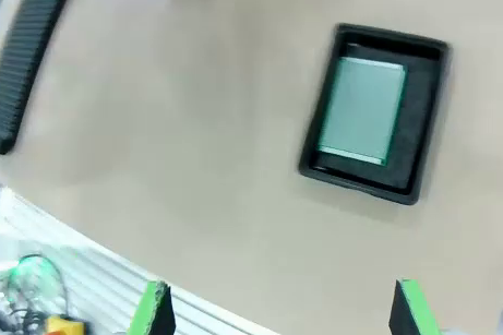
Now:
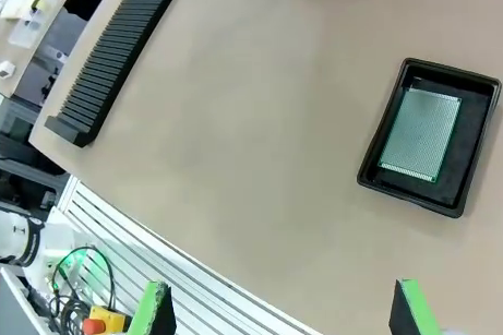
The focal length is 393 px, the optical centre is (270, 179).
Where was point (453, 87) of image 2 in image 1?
[395, 53]
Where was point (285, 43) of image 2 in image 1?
[201, 15]
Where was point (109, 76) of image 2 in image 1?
[20, 76]
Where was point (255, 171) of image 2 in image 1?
[185, 166]
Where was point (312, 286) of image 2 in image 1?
[263, 287]
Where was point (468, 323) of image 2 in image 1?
[433, 312]
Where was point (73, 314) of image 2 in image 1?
[34, 326]
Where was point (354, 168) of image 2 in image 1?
[291, 154]
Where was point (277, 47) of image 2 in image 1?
[193, 21]
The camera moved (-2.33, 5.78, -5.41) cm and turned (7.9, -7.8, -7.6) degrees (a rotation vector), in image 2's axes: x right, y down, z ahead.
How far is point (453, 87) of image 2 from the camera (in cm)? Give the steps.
Same point in image 1: (395, 53)
Lens distortion: too large to triangulate
Estimated depth ≈ 47.7 cm
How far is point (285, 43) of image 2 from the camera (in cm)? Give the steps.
Same point in image 1: (201, 15)
Lens distortion: too large to triangulate
Estimated depth ≈ 63.9 cm
